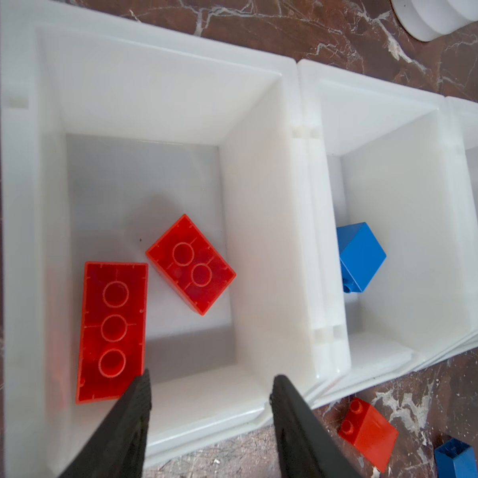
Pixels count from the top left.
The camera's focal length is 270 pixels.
With a reach of 60 centimeters from the fingertips, would the gripper be able to touch the blue oblong plastic brick seen at (x=455, y=455) without moving the arm?
=> Yep.
As pictured, is the long red lego seen at (x=113, y=331) to the left or the right of the gripper fingers?
=> Left.
To be placed on the blue oblong plastic brick seen at (x=455, y=455), does the long red lego seen at (x=113, y=331) have to go down or up in the frame?
=> Down.
